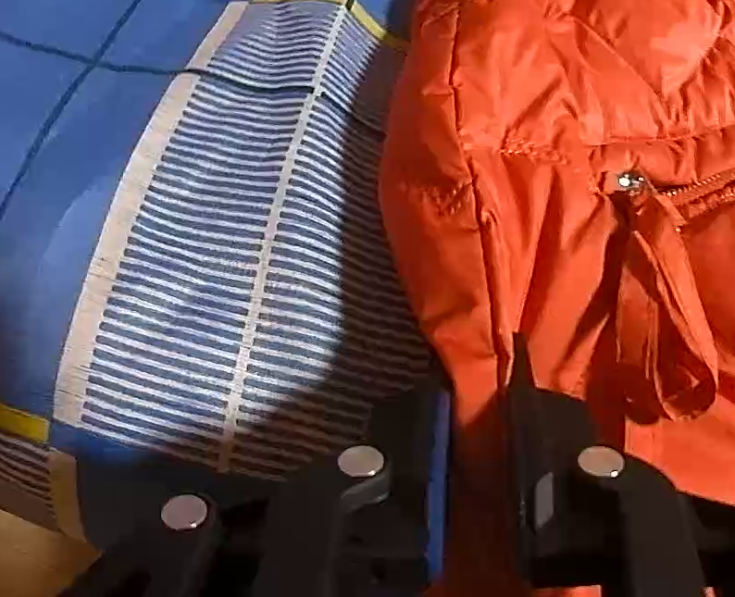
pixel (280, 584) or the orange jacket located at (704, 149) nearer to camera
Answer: Pixel (280, 584)
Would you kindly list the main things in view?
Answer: Puffy orange garment, blue patterned fabric, black gripper
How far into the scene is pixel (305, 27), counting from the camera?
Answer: About 18.4 centimeters
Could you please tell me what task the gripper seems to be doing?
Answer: Handling or picking up a garment
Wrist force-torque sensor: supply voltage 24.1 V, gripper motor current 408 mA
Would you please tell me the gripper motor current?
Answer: The gripper motor current is 408 mA.
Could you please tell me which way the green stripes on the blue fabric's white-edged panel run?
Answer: The stripes on that panel are actually white and blue rather than green, and they run across it.
